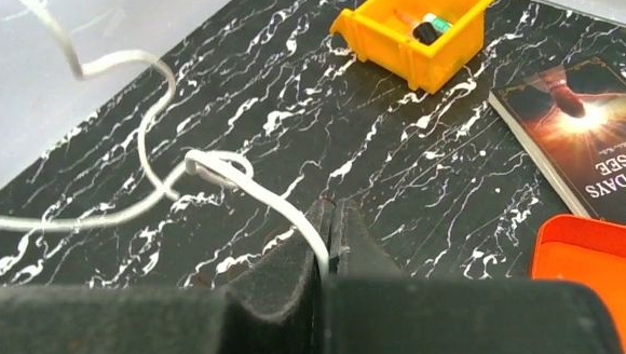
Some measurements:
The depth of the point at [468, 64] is 56.5 centimeters.
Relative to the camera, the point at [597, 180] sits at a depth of 42.5 centimeters.
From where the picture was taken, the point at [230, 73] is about 67.3 centimeters away.
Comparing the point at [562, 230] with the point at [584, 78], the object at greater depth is the point at [584, 78].
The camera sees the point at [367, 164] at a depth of 52.6 centimeters.
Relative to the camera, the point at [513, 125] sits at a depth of 48.8 centimeters.
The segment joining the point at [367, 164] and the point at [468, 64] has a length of 18.8 centimeters.
